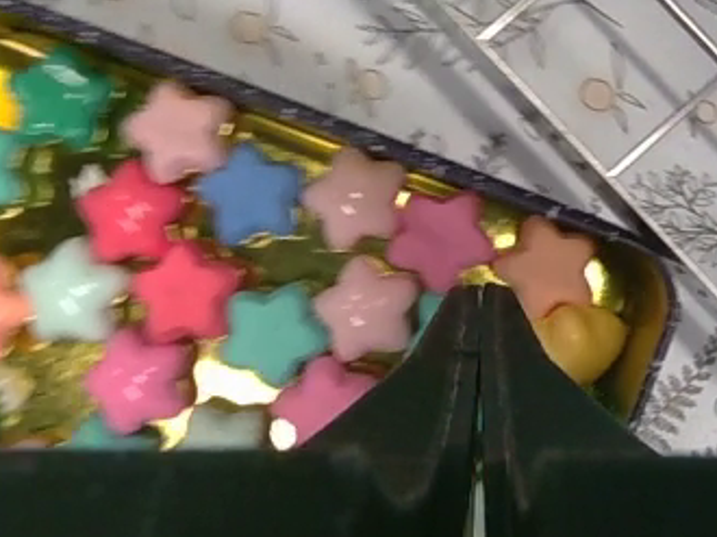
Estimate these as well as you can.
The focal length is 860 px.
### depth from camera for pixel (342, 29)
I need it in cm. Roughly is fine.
21 centimeters, roughly.

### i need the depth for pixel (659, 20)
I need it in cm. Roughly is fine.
20 centimeters.

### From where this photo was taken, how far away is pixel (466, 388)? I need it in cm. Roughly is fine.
That's 10 centimeters.

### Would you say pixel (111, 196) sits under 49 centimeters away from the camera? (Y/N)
Y

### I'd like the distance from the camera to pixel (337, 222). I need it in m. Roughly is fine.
Depth: 0.19 meters.

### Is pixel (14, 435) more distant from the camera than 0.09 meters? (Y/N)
Y

